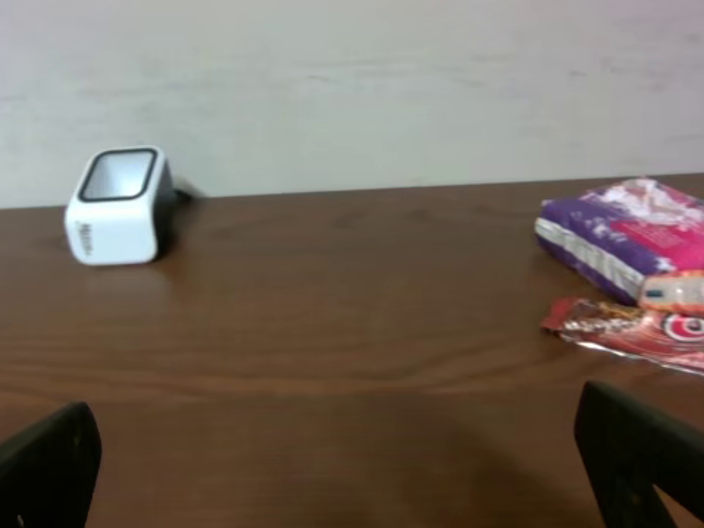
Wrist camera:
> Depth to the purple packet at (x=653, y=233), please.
~381 mm.
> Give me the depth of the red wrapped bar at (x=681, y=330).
~334 mm.
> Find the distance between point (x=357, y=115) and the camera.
~565 mm.
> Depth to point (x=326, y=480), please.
~268 mm.
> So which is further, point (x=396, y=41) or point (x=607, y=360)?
Point (x=396, y=41).
